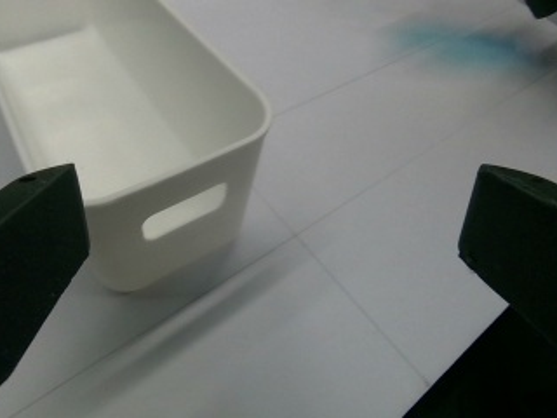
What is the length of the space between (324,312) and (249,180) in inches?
3.49

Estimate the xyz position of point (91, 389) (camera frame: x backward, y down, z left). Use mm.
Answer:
(-171, 85, 88)

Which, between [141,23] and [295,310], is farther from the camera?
[141,23]

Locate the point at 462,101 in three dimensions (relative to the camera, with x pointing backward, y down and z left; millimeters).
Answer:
(-345, -94, -161)

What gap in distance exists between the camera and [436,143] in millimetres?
308

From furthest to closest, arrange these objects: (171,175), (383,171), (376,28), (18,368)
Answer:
1. (376,28)
2. (383,171)
3. (18,368)
4. (171,175)

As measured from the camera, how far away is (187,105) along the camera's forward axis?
0.753ft

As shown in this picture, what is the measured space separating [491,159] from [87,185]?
299 millimetres

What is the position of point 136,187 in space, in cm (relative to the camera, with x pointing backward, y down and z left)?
(-12.8, -0.8, 5.0)

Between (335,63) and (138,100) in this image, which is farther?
(335,63)

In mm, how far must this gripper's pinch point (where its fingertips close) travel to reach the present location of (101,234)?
72

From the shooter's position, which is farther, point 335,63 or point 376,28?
point 376,28

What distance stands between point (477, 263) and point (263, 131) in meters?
0.092

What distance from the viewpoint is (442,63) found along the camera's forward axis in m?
0.377

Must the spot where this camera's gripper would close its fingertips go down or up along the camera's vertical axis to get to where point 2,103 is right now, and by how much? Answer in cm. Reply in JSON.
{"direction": "up", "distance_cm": 3.7}

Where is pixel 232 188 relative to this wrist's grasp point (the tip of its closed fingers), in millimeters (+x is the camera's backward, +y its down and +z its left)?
(-64, -5, 18)

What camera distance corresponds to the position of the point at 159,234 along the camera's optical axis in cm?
16.5

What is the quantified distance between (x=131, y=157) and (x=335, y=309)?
0.543 feet

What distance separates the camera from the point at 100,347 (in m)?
0.182

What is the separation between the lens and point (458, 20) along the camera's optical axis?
1.421 ft

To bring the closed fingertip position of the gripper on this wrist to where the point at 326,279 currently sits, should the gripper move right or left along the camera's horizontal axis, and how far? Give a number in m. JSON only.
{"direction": "right", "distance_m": 0.031}

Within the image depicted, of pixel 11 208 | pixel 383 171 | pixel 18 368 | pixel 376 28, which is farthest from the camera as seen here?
pixel 376 28

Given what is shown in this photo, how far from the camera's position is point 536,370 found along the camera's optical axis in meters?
0.216

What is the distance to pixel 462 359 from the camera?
211 mm

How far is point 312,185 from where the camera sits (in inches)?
10.41

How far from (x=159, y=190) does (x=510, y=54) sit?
417 millimetres

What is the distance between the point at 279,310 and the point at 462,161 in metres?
0.192
